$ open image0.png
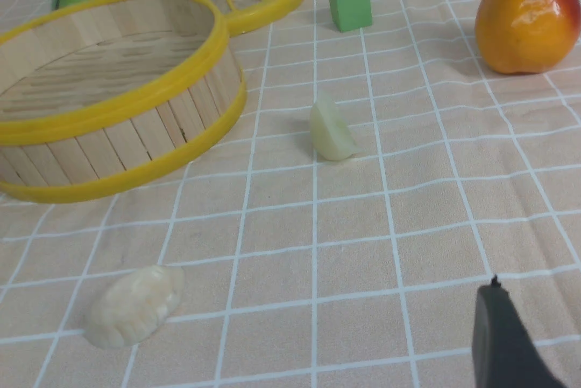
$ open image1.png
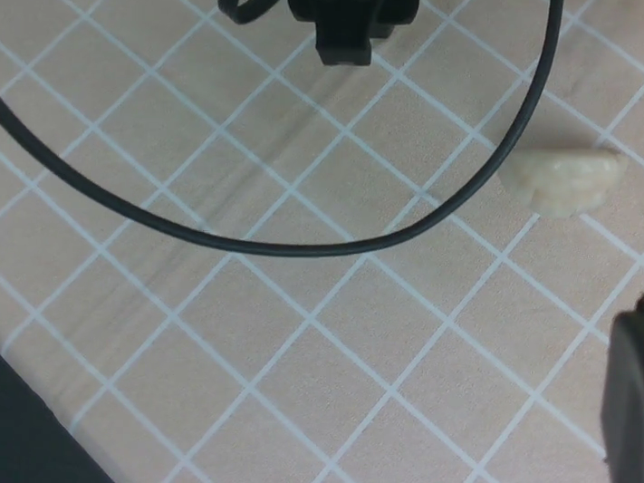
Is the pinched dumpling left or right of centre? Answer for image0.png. left
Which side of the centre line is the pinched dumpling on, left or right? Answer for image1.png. right
